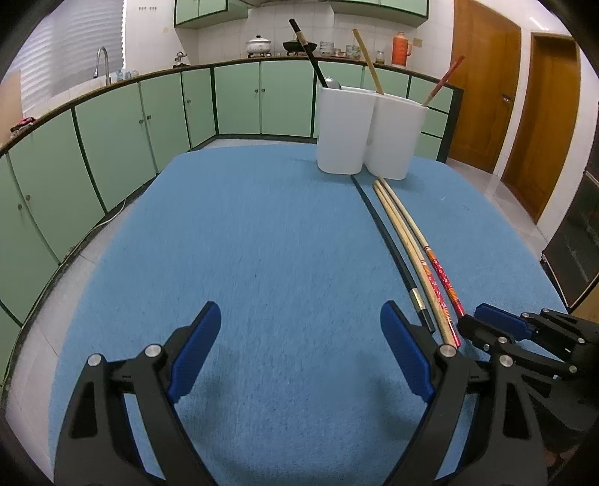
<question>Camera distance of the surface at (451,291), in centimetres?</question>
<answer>approx. 16.6 centimetres</answer>
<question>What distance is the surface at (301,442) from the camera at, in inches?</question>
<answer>approx. 3.7 inches</answer>
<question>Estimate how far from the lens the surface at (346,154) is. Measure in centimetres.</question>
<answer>approx. 29.3 centimetres</answer>
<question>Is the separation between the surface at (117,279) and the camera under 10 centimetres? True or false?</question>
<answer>false</answer>
